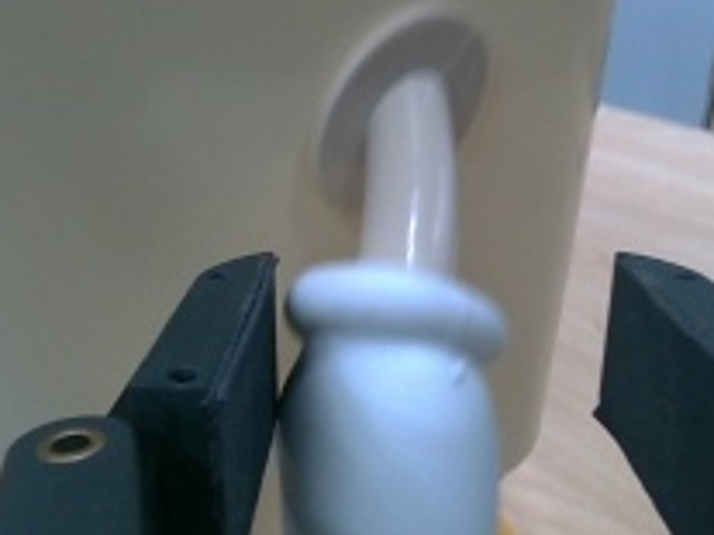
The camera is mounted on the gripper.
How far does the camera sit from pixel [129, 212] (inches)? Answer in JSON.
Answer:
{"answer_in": 5.0}
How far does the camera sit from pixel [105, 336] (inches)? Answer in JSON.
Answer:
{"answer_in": 5.7}
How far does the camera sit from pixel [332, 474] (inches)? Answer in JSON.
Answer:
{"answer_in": 3.3}
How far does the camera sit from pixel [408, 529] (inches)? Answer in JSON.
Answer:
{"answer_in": 3.2}
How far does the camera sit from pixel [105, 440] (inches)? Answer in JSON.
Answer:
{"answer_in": 2.6}
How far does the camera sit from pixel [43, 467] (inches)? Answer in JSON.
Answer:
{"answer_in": 2.5}
